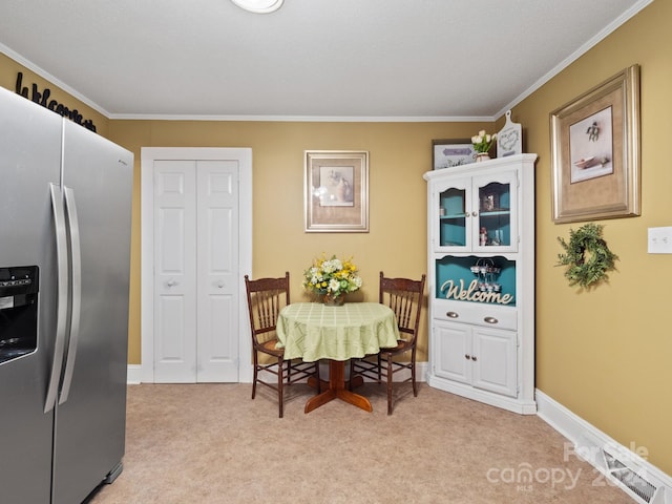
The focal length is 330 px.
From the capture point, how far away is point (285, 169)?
10.7ft

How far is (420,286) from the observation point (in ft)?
9.64

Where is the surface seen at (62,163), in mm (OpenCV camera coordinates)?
(-1173, -381, 1403)

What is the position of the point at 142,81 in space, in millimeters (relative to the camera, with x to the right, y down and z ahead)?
(-1500, -1321, 2533)

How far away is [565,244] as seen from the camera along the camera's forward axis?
90.4 inches

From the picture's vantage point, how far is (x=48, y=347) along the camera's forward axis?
136cm

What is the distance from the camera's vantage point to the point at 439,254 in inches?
120

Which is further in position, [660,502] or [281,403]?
[281,403]

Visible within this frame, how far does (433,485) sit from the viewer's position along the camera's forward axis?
1.84 m

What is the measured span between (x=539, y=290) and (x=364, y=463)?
1870mm

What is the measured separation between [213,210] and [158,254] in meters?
0.69

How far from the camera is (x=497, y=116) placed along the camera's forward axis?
321cm

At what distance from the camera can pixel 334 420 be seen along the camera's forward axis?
2.51 m

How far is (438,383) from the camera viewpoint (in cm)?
306

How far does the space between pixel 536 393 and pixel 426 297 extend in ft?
3.79

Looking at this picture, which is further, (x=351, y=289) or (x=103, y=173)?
(x=351, y=289)

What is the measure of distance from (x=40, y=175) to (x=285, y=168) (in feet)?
7.00

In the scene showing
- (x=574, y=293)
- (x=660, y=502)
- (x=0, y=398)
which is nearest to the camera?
(x=0, y=398)

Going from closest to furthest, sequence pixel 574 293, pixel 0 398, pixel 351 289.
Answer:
1. pixel 0 398
2. pixel 574 293
3. pixel 351 289

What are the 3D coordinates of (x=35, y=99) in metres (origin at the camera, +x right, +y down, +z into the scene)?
(-2.14, -1.09, 2.32)

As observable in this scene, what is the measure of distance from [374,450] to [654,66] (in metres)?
2.71

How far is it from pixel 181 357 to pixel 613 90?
12.9 feet
